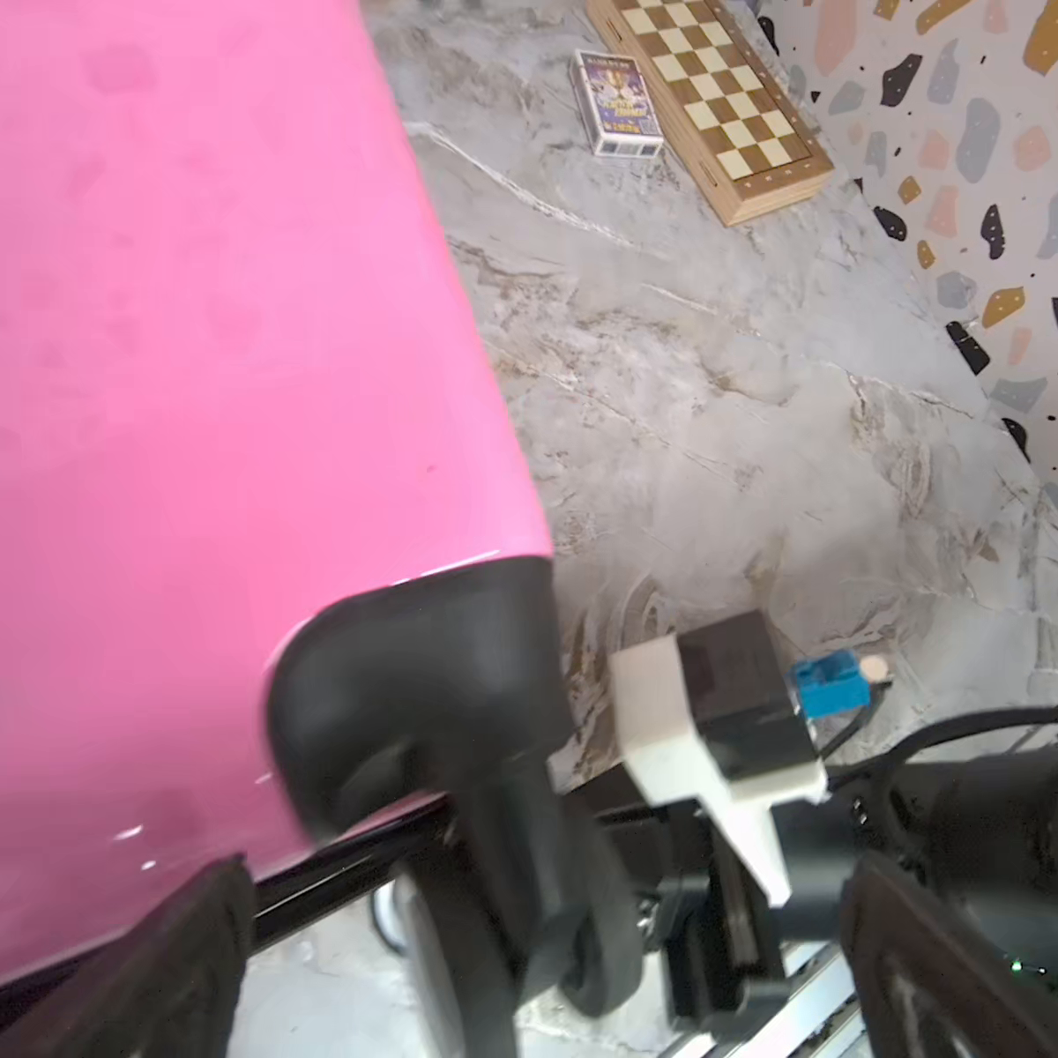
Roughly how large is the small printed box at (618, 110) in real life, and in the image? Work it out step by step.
Actual size ≈ 9.1 cm
Edge pixels: (601, 53), (632, 157)
Apparent size = √((632 - 601)² + (157 - 53)²) = 109 px
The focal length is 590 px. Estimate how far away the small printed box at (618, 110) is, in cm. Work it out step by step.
Distance = focal length · actual size / apparent size = 590 · 9.1 / 109 = 49.3 cm
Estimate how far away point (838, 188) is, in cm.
58.3
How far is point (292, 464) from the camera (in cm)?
10.6
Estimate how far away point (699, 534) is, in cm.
42.0
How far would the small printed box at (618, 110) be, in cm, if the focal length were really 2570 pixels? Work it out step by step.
Distance = focal length · actual size / apparent size = 2570 · 9.1 / 109 = 214.6 cm
